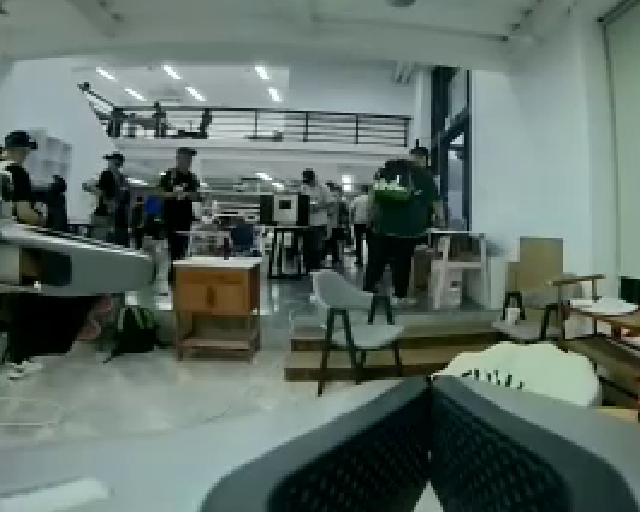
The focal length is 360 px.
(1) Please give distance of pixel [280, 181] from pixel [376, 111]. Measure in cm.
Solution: Roughly 175.0 centimetres.
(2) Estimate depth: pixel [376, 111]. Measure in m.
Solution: I'd say 5.045 metres.
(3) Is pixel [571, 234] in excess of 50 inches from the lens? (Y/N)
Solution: Y
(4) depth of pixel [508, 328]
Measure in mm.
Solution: Depth: 2065 millimetres.
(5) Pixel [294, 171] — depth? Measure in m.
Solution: Estimated at 5.385 metres.
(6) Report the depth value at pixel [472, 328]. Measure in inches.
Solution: Close to 112.9 inches.
